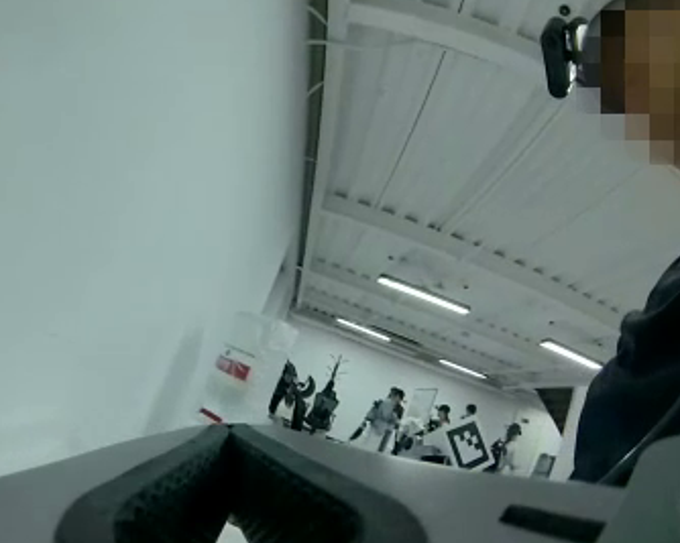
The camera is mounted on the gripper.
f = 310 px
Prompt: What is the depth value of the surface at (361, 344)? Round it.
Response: 675 centimetres

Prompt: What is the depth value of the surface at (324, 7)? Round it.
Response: 130 centimetres

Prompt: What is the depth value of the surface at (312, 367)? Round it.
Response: 638 centimetres

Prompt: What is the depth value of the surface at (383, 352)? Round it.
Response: 676 centimetres

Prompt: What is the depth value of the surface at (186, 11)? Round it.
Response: 50 centimetres

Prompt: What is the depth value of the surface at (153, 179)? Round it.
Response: 61 centimetres

